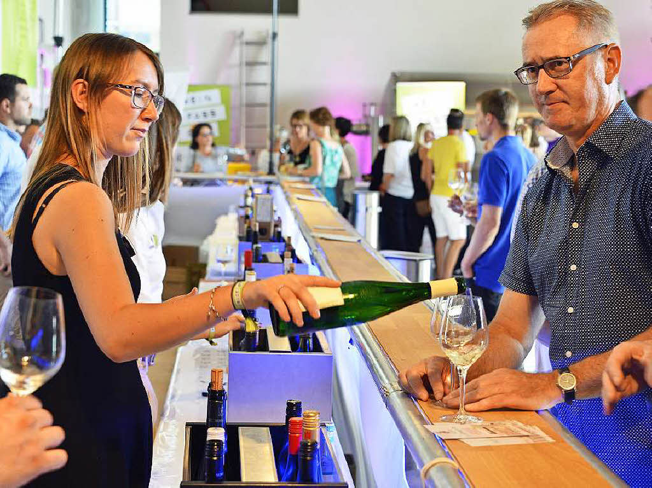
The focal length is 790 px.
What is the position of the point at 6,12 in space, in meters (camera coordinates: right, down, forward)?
(-2.73, -1.98, 6.72)

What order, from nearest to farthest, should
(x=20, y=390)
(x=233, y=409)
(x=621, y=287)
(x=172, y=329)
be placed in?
1. (x=20, y=390)
2. (x=172, y=329)
3. (x=621, y=287)
4. (x=233, y=409)

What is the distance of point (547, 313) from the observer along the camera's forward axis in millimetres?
1690

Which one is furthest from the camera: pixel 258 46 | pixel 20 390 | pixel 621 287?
pixel 258 46

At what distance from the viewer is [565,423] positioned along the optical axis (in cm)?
169

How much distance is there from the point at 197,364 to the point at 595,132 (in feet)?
5.33

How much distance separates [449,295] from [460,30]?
13.7 meters

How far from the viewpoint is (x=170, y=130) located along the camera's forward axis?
3.07 m

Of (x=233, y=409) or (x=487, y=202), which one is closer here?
(x=233, y=409)

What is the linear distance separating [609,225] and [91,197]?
100cm

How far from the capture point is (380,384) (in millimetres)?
1422

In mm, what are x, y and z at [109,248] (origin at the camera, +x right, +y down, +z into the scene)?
(-339, 7, 1234)

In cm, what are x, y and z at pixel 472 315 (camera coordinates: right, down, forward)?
(24, 12, 129)

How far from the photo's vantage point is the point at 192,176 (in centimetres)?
742

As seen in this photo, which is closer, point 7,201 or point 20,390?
point 20,390

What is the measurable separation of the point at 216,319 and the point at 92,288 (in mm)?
197

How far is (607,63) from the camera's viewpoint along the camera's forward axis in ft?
5.51

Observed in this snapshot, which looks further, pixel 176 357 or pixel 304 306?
pixel 176 357

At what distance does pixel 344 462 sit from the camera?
5.20ft

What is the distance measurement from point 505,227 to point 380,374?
9.89 feet

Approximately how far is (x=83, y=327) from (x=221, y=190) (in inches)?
241

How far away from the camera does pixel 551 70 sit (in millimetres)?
1654

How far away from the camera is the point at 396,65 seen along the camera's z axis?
14.1 m
